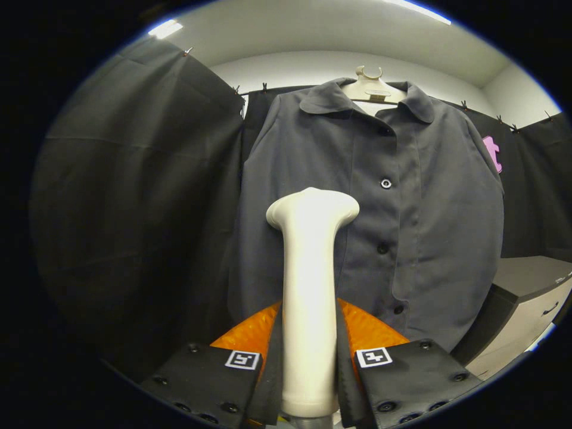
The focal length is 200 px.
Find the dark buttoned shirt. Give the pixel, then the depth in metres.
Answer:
[400,226], 0.224 metres

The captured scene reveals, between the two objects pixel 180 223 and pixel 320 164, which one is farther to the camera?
pixel 180 223

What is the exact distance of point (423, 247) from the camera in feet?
0.694

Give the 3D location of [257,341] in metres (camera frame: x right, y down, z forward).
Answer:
(-0.018, 0.077, 0.083)

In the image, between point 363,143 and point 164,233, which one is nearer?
point 363,143

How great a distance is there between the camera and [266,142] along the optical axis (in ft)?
0.960

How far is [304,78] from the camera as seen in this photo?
1.286 m

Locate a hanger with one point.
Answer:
[372, 89]

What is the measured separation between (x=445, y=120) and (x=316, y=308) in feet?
1.313

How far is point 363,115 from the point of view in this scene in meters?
0.252

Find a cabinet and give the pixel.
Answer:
[525, 304]

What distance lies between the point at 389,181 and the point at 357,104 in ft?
0.592

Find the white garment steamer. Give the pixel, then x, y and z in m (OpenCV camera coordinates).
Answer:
(310, 286), at (0.014, 0.053, 0.115)

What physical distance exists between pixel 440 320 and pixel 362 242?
0.640 feet

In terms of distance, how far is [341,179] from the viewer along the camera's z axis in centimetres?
26.0

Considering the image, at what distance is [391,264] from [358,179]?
14.0 cm

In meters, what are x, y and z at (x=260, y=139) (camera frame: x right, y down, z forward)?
(-0.045, -0.140, 0.295)

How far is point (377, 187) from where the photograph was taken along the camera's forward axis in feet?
0.792

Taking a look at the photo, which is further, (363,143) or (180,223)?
(180,223)

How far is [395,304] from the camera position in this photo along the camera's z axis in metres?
0.204

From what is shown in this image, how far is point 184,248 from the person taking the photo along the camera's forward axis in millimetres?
718
